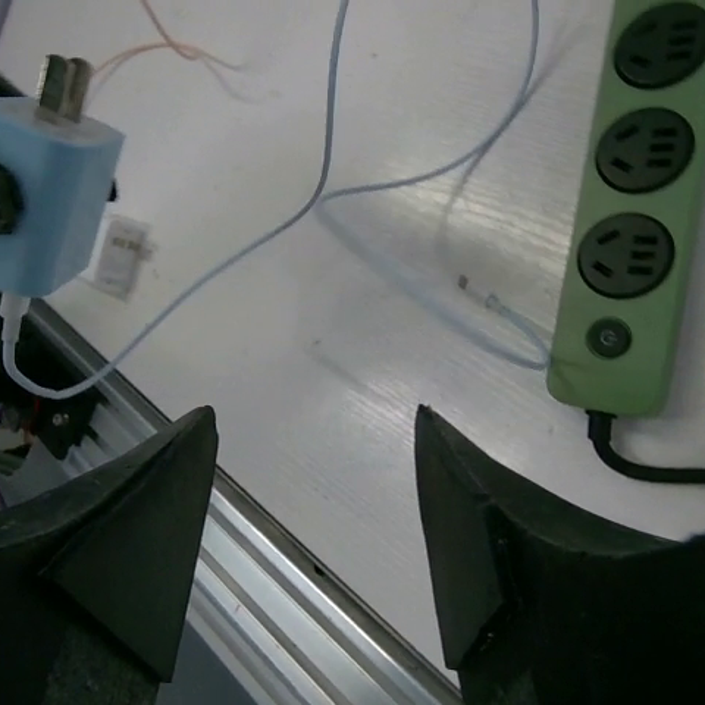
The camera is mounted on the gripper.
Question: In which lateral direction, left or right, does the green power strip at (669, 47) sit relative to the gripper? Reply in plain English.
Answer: I'm going with right.

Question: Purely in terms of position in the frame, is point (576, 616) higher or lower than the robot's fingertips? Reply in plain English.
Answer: Point (576, 616) is lower in the frame.

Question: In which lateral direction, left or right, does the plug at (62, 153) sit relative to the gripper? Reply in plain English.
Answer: I'm going with left.

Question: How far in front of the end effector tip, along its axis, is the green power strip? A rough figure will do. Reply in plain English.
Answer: 17 cm.

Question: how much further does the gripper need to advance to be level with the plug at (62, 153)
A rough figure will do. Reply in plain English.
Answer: 4 cm.

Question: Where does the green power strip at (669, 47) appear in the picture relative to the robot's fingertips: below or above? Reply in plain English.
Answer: In the picture, the green power strip at (669, 47) is above the robot's fingertips.

